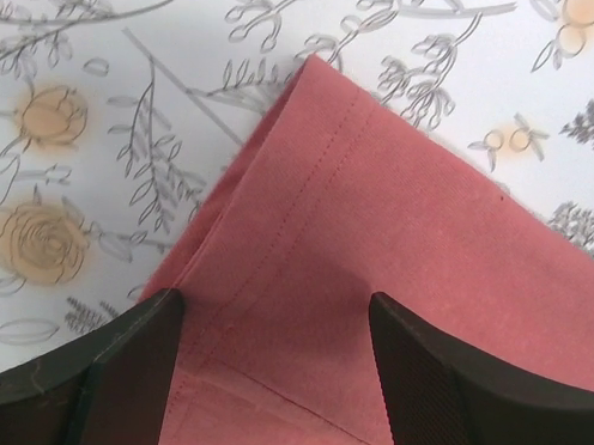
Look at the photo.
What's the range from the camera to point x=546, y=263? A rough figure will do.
16 centimeters.
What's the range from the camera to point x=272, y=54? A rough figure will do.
14 centimeters.
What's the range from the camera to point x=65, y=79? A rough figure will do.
14 centimeters.
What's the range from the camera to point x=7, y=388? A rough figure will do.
7 centimeters.
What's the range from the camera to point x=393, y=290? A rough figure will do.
15 centimeters.
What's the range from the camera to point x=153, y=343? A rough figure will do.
12 centimeters.
